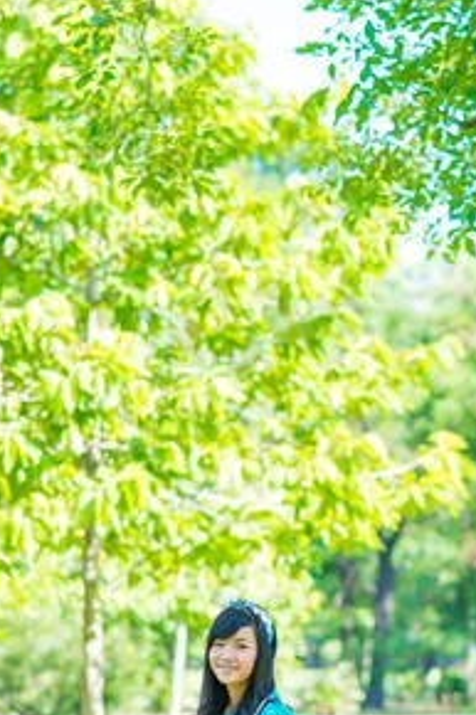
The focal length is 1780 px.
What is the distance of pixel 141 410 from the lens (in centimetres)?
1505

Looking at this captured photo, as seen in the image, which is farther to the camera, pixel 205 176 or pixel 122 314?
pixel 122 314

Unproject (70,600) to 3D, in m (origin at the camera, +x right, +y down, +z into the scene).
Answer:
(-2.49, 3.60, 26.30)

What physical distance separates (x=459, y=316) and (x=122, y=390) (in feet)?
99.8

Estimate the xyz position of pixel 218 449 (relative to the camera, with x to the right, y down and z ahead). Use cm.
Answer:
(-18, 86, 1656)

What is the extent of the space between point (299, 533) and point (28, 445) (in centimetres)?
324

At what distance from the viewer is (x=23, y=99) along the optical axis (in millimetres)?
16081

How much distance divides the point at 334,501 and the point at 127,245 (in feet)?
10.4

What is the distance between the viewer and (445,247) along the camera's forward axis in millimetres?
10602

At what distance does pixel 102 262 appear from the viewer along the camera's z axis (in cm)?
1707

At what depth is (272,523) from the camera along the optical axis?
55.0ft

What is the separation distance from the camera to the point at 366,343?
17.5 metres

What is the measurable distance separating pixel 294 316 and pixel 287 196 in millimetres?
1154

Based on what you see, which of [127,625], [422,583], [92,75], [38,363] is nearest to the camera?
[92,75]

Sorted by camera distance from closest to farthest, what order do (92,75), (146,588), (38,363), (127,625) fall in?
(92,75) → (38,363) → (146,588) → (127,625)

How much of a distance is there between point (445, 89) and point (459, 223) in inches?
65.5

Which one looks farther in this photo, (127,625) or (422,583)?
(422,583)

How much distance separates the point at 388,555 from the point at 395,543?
1.55ft

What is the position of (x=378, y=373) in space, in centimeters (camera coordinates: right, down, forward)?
(135, 16, 1722)

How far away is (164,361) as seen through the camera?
1673cm

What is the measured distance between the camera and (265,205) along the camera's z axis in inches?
673

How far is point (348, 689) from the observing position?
43.4 metres

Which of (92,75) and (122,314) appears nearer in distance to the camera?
(92,75)
